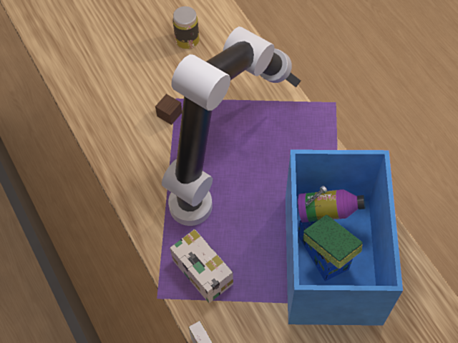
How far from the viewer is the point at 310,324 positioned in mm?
1547

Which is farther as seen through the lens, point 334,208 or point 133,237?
point 133,237

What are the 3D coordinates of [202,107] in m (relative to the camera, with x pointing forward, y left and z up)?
(1.370, 0.050, 0.120)

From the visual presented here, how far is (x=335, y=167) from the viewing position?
1546 mm

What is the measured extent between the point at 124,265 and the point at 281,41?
3.290 feet

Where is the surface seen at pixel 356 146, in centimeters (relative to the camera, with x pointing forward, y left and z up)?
(245.1, -42.4, 8.2)

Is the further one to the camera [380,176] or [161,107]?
[161,107]

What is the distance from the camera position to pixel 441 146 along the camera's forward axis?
2.446 meters

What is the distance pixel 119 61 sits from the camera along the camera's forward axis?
1.891 m

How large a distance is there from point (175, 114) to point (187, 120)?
1.263ft

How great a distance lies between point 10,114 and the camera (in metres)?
2.538

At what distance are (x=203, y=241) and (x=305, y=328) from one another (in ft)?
0.923

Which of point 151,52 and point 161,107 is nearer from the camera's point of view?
point 161,107

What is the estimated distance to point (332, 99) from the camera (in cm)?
254.3

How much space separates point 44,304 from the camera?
221.0cm

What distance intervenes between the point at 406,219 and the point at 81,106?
1096mm

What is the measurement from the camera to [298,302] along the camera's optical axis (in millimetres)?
1424
